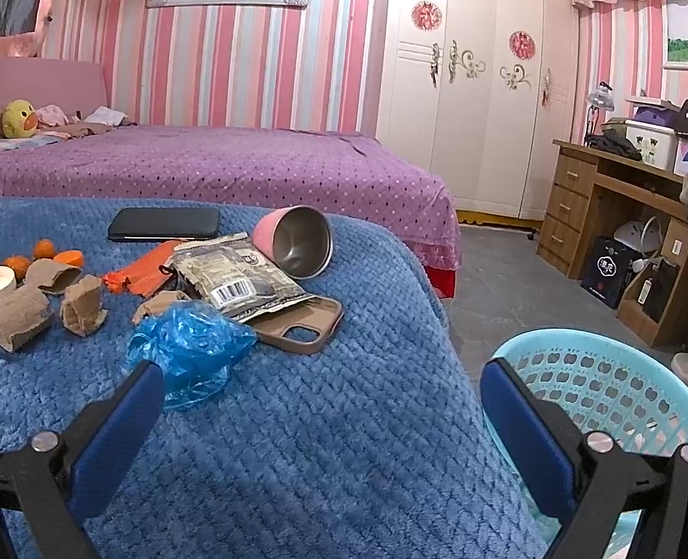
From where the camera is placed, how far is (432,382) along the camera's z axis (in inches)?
10.97

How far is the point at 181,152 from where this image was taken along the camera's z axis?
125.8 centimetres

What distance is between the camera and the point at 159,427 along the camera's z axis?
0.677 feet

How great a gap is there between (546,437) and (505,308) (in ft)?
5.24

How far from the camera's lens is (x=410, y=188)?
1.13m

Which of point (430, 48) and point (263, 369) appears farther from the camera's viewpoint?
point (430, 48)

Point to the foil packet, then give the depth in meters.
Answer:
[238, 276], 0.327 meters

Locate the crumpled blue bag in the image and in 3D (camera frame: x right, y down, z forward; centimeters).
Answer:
(188, 347), at (-9.6, 4.4, 22.4)

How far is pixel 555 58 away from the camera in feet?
7.32

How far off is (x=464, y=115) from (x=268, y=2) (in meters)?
1.76

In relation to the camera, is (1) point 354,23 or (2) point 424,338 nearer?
(2) point 424,338

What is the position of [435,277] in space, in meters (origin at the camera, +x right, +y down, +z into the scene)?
(0.302, -0.005, 1.242)

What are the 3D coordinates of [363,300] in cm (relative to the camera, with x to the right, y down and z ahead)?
(1.9, 2.0, 37.4)

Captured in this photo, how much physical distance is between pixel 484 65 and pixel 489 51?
111mm

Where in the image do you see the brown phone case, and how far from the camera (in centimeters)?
(301, 325), 33.0 centimeters

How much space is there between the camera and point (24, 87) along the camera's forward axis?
1.47 meters

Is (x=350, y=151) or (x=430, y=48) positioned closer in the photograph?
(x=350, y=151)

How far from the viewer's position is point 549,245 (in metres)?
2.14

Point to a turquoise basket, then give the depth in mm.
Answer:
[624, 388], 333 mm

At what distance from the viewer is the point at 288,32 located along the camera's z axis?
2535mm

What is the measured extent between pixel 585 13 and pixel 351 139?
228.6 cm

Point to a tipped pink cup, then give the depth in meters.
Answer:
(297, 242), 0.448 meters
